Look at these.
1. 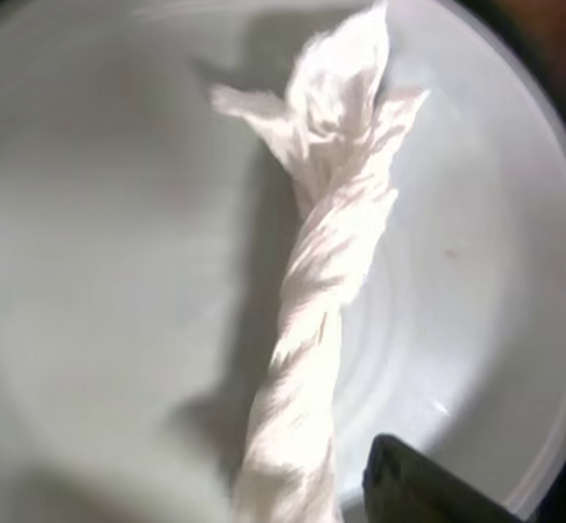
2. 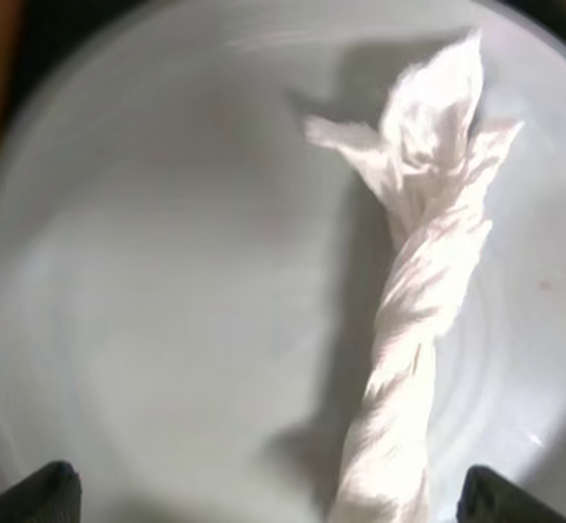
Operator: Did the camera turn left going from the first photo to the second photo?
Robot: Yes.
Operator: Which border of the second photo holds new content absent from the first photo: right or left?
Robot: Left.
